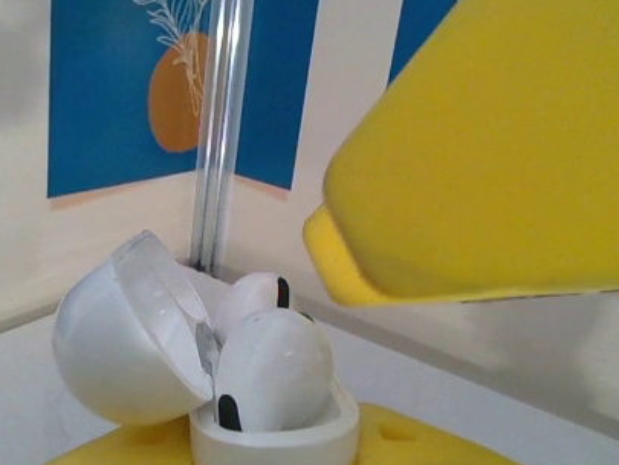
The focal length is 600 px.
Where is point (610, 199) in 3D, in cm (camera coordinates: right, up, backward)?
(2.0, 0.2, -4.1)

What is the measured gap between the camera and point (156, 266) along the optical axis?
82 mm

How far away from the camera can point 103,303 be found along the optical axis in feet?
0.212

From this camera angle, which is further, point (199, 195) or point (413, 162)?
point (199, 195)

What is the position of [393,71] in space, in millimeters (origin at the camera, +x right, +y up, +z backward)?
(99, 193, -720)

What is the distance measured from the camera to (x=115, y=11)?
2.133ft

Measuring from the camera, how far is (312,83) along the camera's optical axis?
2.548ft

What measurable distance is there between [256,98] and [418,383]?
0.429m

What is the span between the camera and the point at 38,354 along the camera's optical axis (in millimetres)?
584

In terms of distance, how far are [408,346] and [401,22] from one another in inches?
15.57

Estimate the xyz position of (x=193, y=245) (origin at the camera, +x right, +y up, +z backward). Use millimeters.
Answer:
(-176, -19, -897)

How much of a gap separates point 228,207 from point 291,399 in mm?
825

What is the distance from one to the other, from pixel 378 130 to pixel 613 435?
0.740 m

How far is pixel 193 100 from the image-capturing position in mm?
809

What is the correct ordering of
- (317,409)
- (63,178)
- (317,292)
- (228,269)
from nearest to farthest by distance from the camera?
(317,409) < (63,178) < (317,292) < (228,269)

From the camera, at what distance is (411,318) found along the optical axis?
2.532 ft

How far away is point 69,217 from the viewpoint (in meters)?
0.676

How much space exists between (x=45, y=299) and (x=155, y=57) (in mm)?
319

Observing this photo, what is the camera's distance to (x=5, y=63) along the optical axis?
1.815 feet

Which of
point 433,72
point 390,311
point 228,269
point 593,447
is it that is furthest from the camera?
point 228,269

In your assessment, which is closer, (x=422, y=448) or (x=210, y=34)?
(x=422, y=448)

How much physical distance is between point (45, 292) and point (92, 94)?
0.234m
